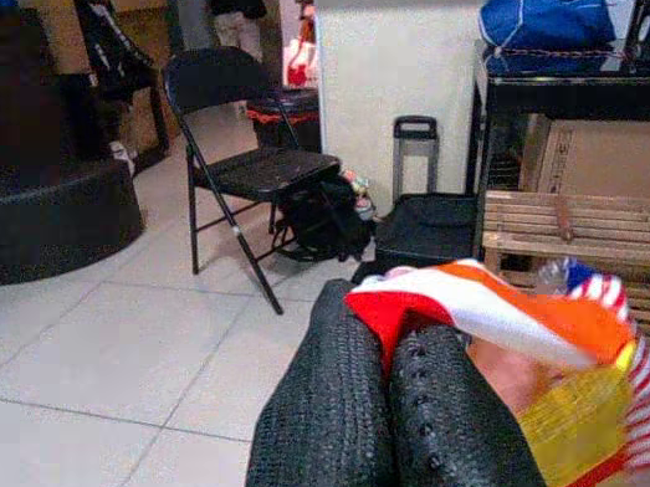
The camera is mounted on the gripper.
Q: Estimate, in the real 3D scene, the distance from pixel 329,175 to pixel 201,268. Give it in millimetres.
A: 559mm.
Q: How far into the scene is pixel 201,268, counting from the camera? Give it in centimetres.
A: 171.7cm.
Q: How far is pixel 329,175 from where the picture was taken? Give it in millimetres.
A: 1522mm.
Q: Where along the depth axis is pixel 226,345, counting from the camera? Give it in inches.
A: 52.7in.
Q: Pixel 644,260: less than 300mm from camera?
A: No.
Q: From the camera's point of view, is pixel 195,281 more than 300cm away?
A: No.
